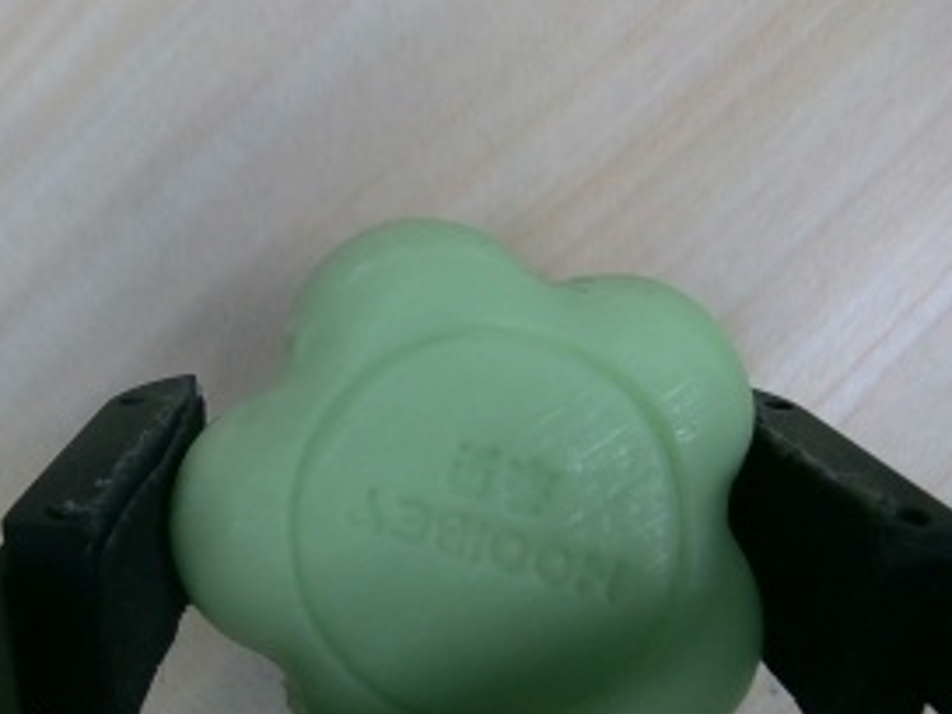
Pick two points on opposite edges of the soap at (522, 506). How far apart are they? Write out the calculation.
True size ≈ 5.6 cm
Opposite edges: (172, 522), (724, 497)
Size in the image = sqrt((724 - 172)^2 + (522 - 497)^2) = 553 px
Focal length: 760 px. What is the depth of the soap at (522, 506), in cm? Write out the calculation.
Distance = focal length * true size / size in the image = 760 * 5.6 / 553 = 7.7 cm
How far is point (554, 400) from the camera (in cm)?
7.2
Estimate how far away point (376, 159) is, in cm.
12.8
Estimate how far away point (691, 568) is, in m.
0.07
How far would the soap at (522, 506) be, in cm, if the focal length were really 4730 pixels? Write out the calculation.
Distance = focal length * true size / size in the image = 4730 * 5.6 / 553 = 47.9 cm
